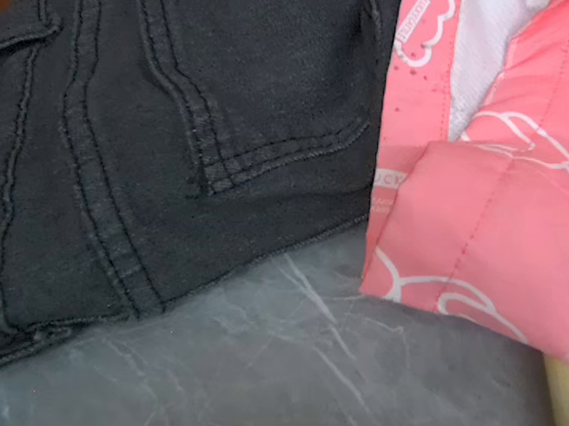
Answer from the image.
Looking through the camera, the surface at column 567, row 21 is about eight inches away.
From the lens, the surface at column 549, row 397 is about six inches away.
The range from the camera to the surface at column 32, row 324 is eight inches.
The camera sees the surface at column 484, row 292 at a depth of six inches.
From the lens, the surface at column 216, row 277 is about eight inches away.
